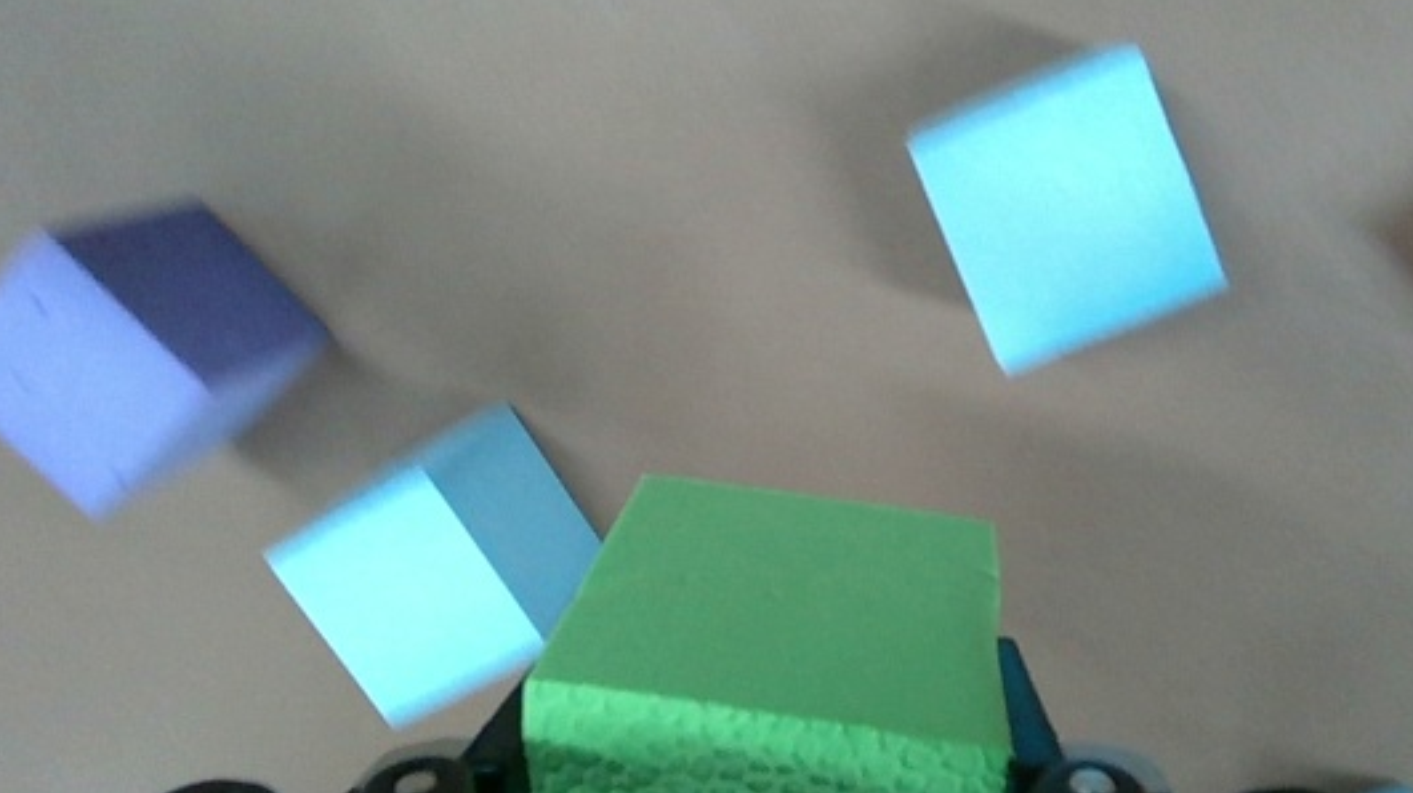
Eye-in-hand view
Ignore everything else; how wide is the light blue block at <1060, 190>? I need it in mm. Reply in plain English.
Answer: The span of the light blue block at <1060, 190> from edge to edge is 59 mm.
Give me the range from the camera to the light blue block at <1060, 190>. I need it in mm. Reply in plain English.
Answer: The camera sees the light blue block at <1060, 190> at a depth of 252 mm.
